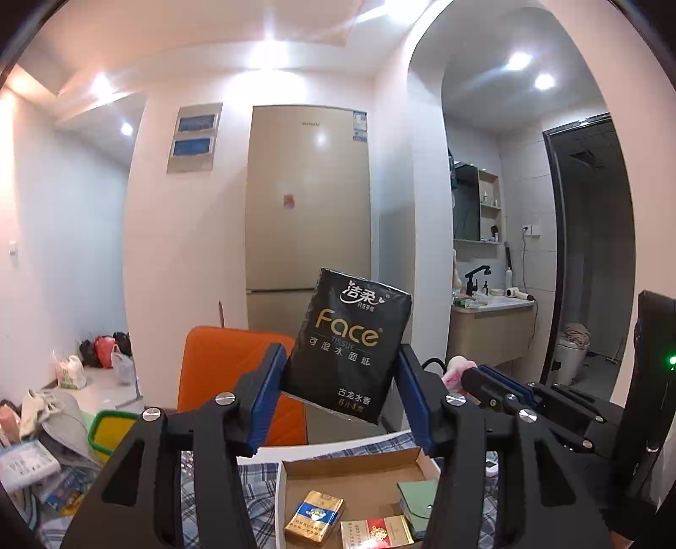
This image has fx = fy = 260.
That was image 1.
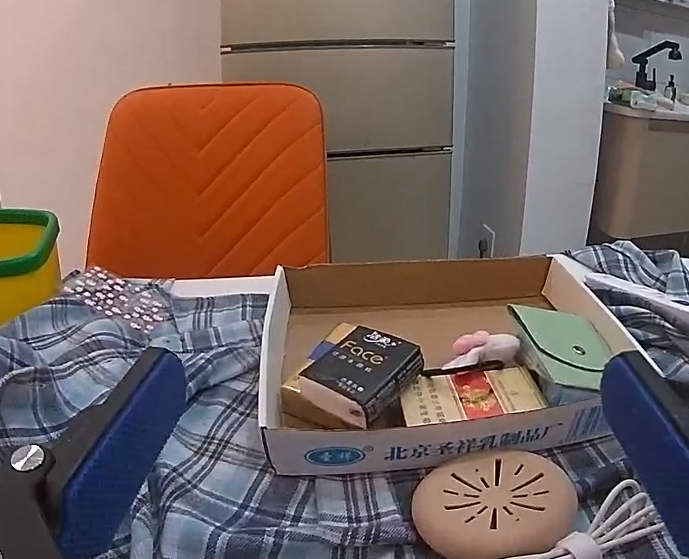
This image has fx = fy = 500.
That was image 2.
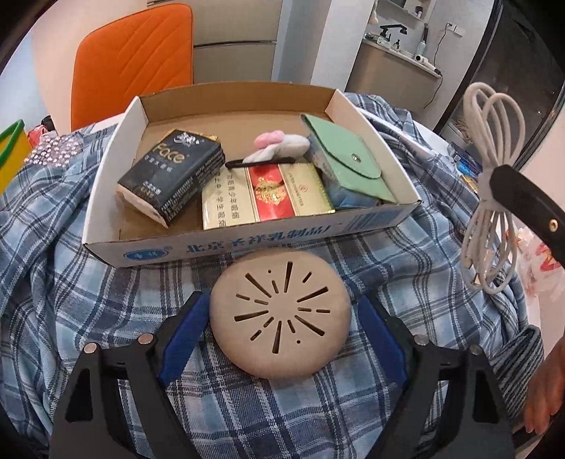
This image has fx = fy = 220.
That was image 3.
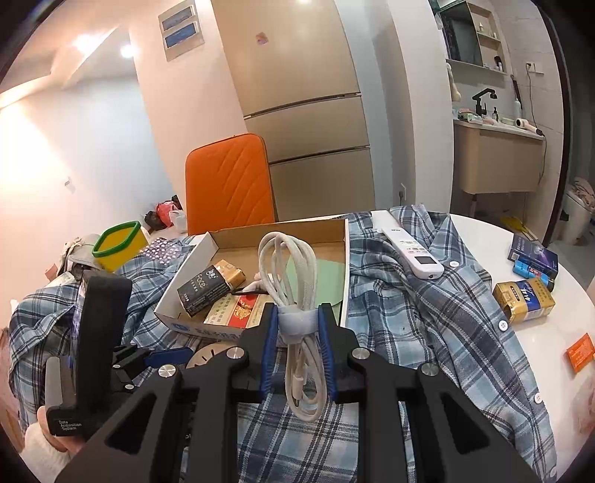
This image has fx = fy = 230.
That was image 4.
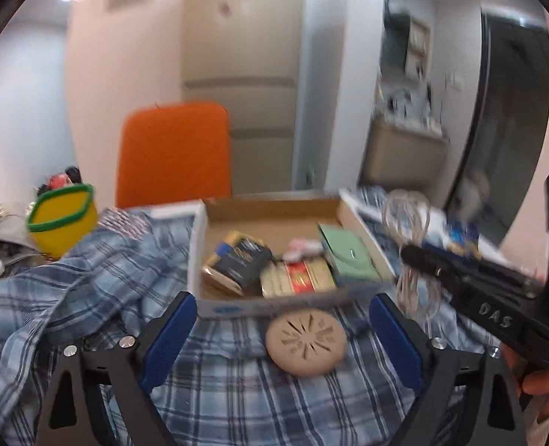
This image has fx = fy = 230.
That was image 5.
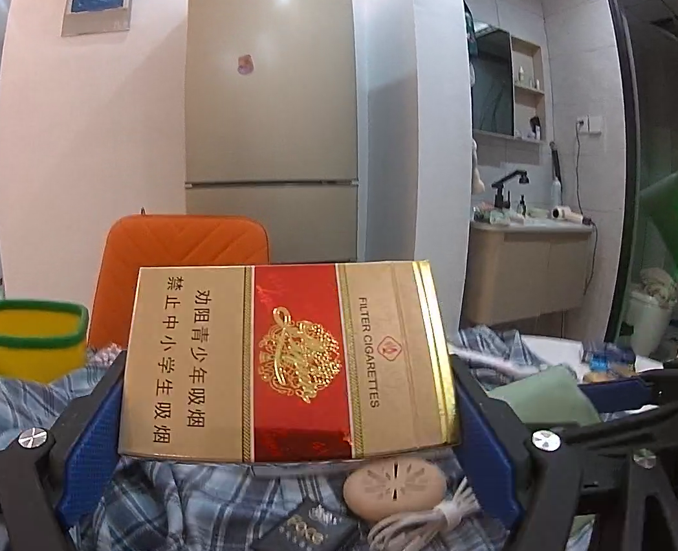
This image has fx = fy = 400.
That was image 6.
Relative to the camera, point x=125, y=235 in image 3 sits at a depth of 13.5 cm.
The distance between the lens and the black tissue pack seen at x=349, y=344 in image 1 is 11.2 cm.
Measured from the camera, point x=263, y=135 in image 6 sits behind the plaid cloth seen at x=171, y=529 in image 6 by 87.5 cm.
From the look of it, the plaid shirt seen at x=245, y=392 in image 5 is 17.3 cm from the camera.
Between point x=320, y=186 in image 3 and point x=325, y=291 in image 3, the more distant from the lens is point x=320, y=186 in image 3.
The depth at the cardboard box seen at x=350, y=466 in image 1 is 35.1 cm.
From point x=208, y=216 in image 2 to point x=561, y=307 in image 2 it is 47.8 cm.
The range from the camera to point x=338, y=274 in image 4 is 26.4 cm.
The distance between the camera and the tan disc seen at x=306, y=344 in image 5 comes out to 19.9 cm.
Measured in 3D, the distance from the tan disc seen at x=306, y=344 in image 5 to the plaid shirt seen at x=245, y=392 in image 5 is 7.8 cm.
